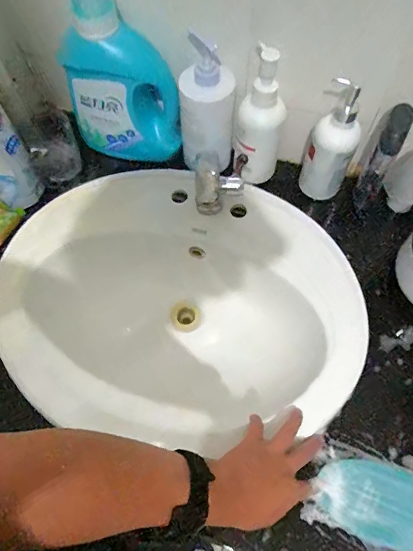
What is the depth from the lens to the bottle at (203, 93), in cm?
59.7
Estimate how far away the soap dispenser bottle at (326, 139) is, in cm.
58.8
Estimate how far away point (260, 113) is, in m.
0.577
